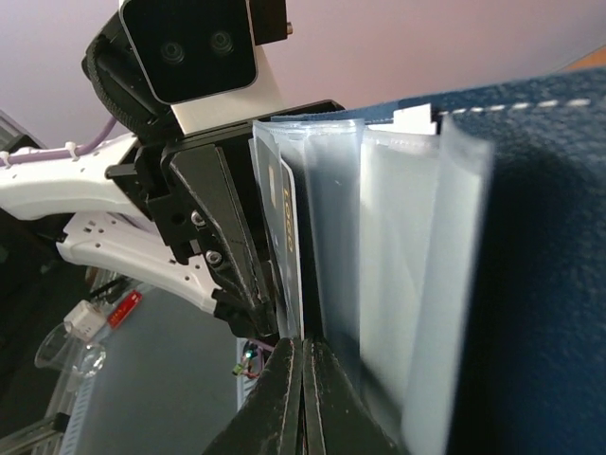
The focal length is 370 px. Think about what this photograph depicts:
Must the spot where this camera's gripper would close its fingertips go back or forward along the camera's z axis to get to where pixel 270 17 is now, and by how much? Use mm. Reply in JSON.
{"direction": "forward", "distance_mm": 44}

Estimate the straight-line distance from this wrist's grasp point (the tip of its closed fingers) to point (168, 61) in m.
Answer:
0.11

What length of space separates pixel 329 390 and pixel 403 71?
0.67 metres

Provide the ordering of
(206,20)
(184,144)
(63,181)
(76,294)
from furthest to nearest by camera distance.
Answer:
(76,294)
(63,181)
(184,144)
(206,20)

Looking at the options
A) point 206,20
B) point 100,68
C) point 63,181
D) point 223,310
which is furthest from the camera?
point 223,310

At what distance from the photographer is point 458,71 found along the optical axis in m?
0.65

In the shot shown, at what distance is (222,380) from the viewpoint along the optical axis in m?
0.55

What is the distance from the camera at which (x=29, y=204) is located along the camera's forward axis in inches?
14.28

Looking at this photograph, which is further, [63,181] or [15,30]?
[15,30]

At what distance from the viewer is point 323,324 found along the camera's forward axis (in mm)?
105

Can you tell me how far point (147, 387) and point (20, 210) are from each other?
386 millimetres

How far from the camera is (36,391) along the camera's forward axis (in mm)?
800

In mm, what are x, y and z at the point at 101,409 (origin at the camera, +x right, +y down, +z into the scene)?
(-351, 327, 650)

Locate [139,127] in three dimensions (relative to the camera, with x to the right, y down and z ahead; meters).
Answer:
(-0.105, -0.064, 0.243)

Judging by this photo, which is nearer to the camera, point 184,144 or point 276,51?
point 184,144

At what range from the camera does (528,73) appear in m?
0.67

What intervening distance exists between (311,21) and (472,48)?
0.932ft

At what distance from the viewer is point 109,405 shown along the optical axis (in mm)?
647

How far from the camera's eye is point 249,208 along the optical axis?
166 millimetres

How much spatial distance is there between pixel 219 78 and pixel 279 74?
505mm

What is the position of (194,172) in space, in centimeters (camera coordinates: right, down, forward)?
(-4.1, -2.1, 14.5)

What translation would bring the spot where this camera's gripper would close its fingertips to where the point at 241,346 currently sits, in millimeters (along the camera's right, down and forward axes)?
(-91, 155, 482)

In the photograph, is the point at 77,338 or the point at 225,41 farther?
the point at 77,338

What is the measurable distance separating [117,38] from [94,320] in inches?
29.74

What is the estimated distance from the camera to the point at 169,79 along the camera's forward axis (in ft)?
0.47

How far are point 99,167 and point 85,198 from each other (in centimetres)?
4.2

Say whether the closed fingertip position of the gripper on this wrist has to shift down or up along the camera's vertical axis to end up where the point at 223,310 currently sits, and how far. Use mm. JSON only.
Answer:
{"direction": "down", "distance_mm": 69}
